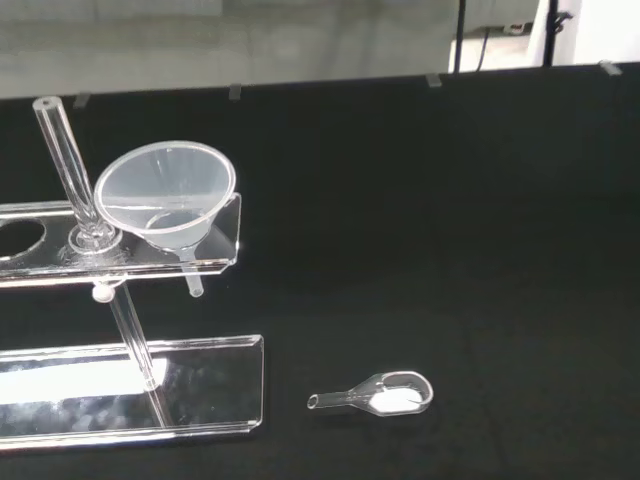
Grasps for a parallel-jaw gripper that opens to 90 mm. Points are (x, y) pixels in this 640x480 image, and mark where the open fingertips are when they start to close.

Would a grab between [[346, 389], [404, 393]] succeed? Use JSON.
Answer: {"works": false, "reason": "slips"}

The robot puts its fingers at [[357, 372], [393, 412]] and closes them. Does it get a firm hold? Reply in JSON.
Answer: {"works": true}

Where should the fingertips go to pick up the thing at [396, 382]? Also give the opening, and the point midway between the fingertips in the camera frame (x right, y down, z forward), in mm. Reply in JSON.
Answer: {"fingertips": [[388, 410], [391, 370]], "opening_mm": 41, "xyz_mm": [59, 130, 535]}

